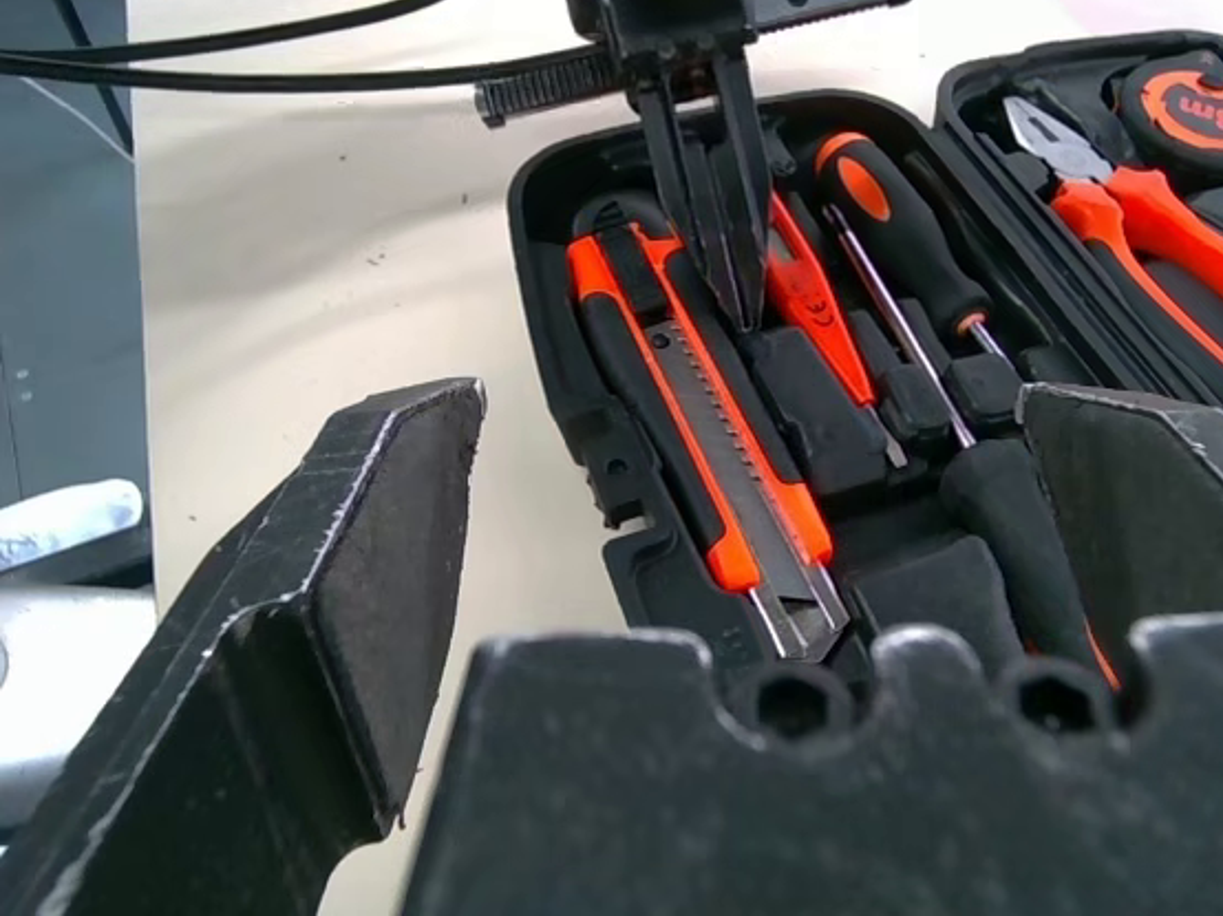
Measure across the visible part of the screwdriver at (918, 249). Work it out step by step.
True size ≈ 2.1 cm
Edges: (888, 275), (941, 232)
Size in pixels = √((941 − 888)² + (275 − 232)²) = 68 px
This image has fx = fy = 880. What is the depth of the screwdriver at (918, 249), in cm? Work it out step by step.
Depth = focal length × true size ÷ size in pixels = 880 × 2.1 ÷ 68 = 27.2 cm
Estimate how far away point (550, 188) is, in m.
0.272
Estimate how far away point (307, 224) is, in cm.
28.9
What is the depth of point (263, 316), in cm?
26.5
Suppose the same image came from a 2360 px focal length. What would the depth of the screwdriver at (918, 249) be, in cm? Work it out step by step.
Depth = focal length × true size ÷ size in pixels = 2360 × 2.1 ÷ 68 = 72.9 cm
